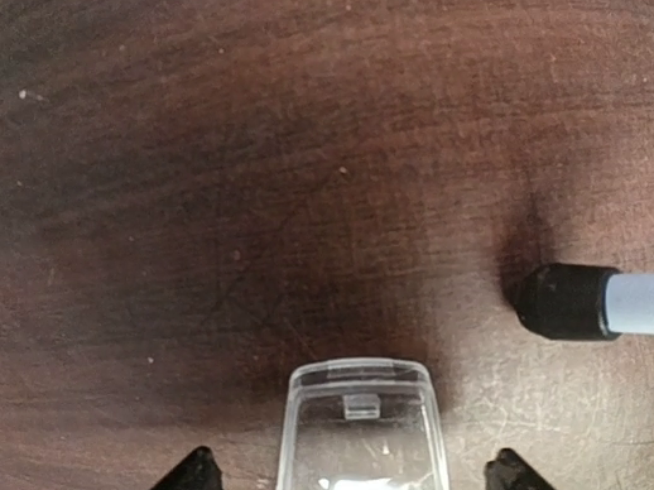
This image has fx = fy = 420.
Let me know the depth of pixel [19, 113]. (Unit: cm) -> Roughly 10.4 centimetres.
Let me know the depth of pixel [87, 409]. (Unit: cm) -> Roughly 11.4 centimetres.
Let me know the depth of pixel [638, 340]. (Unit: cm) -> Roughly 10.7 centimetres.
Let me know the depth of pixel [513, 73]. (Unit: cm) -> Roughly 10.0 centimetres.
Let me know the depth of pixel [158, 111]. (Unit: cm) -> Roughly 10.4 centimetres.
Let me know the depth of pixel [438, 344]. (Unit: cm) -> Roughly 10.9 centimetres.
